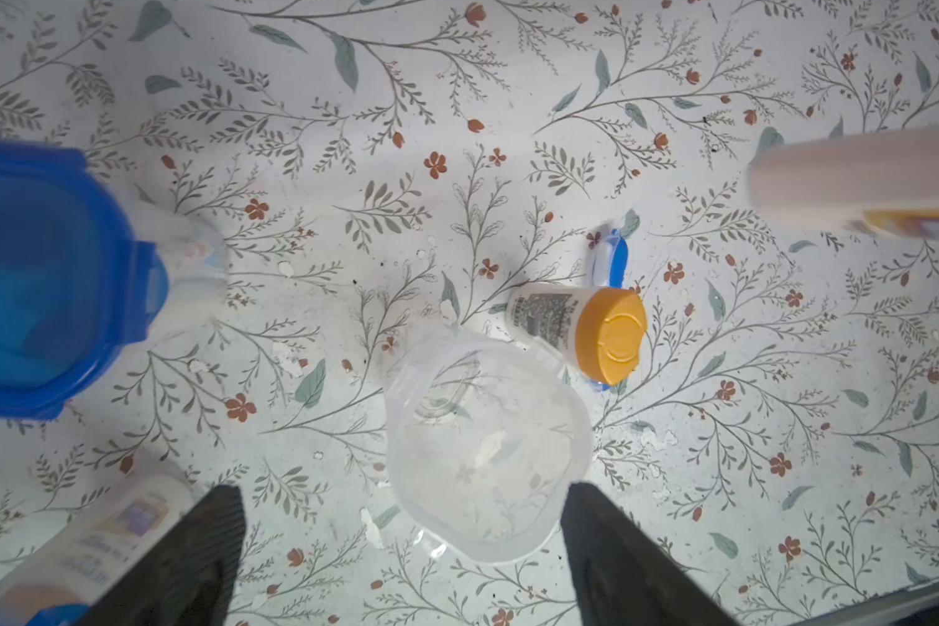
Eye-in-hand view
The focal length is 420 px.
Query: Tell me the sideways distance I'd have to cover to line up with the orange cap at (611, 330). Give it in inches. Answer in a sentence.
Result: The side-to-side move that centers the gripper on the orange cap at (611, 330) is 3.6 in right.
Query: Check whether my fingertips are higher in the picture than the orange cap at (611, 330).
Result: No.
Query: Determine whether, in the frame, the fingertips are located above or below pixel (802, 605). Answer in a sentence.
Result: The fingertips appear above pixel (802, 605) in the frame.
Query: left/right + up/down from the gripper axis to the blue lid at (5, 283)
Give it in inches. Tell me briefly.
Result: The gripper should go 5.3 in left and 0.9 in up.
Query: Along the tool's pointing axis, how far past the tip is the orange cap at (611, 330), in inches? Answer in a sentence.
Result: Measured along the approach axis, the fingertips are short of the orange cap at (611, 330) by 3.8 in.
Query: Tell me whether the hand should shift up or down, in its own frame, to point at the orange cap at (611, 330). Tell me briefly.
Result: Move the gripper down.
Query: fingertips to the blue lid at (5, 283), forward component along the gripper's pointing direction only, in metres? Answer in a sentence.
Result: The forward offset of the blue lid at (5, 283) from the gripper's fingertips along the gripper's axis is 0.060 m.
